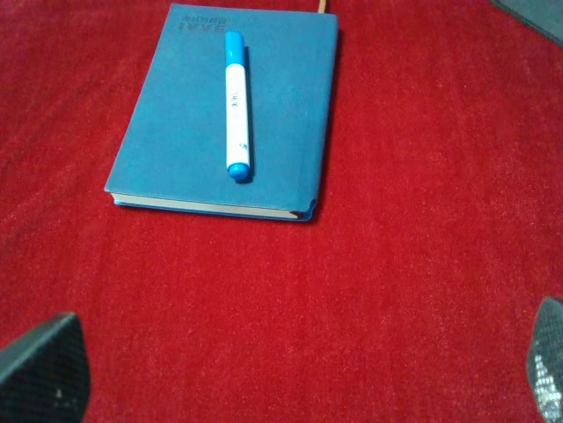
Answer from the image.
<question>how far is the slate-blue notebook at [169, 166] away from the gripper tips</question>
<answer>about 0.290 m</answer>
